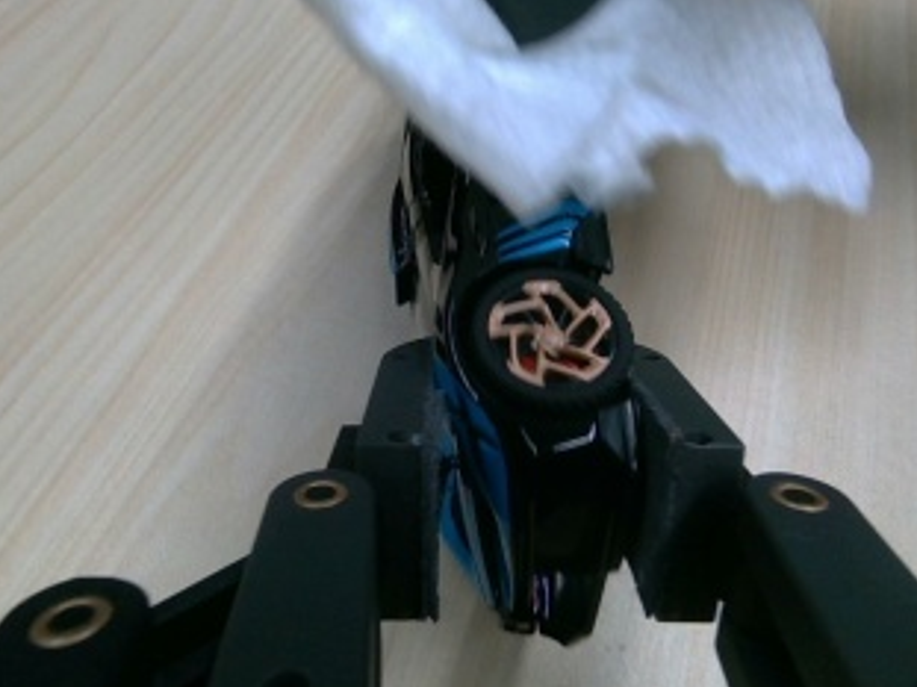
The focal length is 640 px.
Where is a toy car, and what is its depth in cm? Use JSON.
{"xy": [499, 275], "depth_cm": 8.8}
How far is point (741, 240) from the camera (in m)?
0.179
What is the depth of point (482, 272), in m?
0.089
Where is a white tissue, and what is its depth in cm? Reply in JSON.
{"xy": [552, 131], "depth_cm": 7.8}
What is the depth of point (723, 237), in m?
0.179
